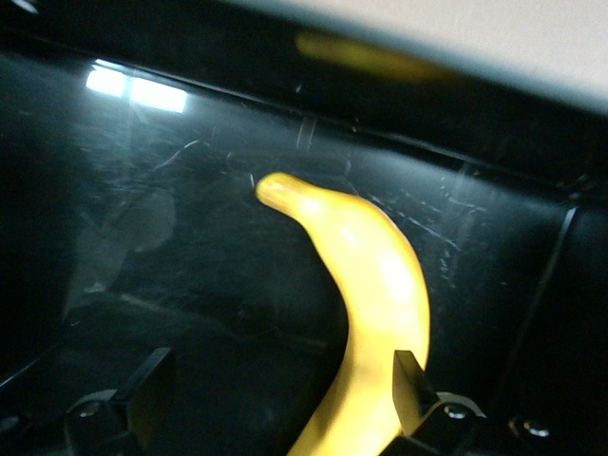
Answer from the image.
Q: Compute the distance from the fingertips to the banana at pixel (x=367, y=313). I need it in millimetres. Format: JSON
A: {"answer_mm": 46}
